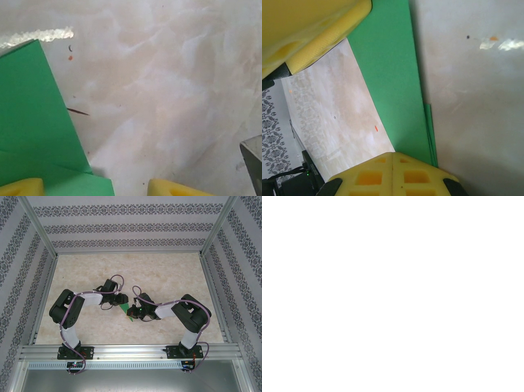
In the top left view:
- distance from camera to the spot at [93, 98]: 102 millimetres
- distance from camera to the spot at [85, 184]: 105 millimetres
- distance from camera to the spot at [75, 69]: 94 millimetres
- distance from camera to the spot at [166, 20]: 123 millimetres
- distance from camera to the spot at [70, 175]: 99 millimetres
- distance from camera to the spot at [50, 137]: 90 millimetres
